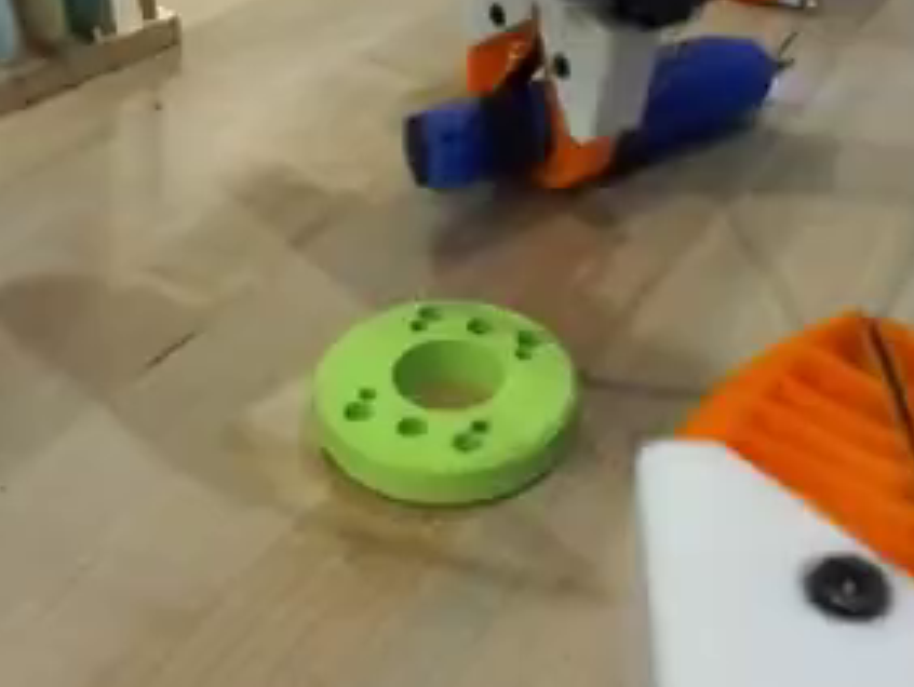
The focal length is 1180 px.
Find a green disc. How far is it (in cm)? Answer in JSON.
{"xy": [448, 374], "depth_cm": 42.1}
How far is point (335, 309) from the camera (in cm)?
46.2
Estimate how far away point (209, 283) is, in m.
0.47
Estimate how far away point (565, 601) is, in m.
0.35
